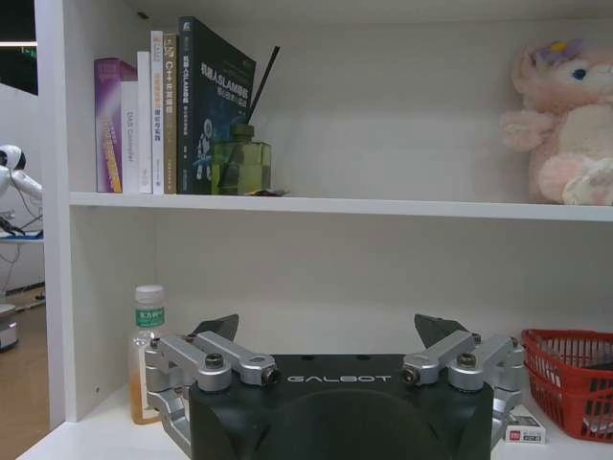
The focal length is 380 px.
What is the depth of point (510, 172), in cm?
68.3
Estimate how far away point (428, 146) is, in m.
0.696
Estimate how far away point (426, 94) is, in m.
0.687
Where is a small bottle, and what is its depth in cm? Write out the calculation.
Position in the image: (147, 296)
Edge pixels: (141, 424), (149, 286)
Span in the image = √((149 − 141)² + (424 − 286)²) = 138 px
True span ≈ 20.6 cm
Distance from the camera = focal length × true span ÷ span in the image = 380 × 20.6 ÷ 138 = 56.7 cm
